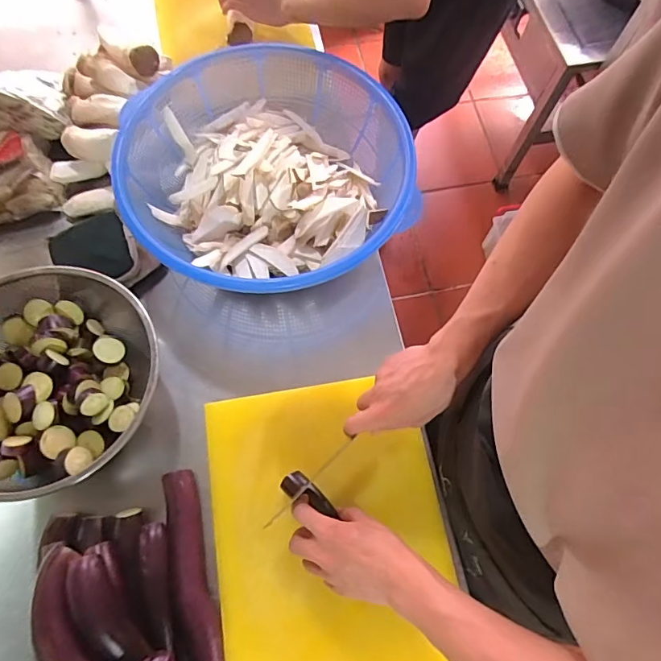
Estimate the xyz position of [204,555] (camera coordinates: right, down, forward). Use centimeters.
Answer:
(-16.5, 29.5, 61.6)

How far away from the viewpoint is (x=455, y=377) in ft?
1.692

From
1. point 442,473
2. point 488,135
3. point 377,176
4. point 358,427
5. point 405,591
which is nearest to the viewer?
point 405,591

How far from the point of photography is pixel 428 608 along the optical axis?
0.440 meters

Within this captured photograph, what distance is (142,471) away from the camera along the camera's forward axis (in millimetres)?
689

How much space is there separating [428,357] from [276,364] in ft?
0.909

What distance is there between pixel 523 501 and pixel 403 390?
0.172 metres

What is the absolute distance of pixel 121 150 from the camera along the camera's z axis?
0.680 metres

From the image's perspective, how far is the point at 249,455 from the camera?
64.6cm

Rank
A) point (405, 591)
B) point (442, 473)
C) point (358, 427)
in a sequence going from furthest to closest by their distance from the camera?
point (442, 473) > point (358, 427) > point (405, 591)

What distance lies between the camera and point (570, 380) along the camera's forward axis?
336 millimetres

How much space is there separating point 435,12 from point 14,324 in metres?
1.024

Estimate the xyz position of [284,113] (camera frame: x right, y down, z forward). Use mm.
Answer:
(-80, -378, 817)

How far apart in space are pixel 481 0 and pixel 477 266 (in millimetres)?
866

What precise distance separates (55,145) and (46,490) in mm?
601

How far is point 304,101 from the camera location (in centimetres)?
81.1

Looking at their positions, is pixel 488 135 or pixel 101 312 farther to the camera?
pixel 488 135

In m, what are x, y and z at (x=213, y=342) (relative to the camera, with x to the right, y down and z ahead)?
(-0.181, 0.019, 0.730)

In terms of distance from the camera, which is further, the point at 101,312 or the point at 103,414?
the point at 101,312

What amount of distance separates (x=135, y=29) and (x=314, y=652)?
116.3 cm

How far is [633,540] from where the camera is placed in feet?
0.961

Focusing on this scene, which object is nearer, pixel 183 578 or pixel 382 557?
pixel 382 557

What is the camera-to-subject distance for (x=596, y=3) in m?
1.483
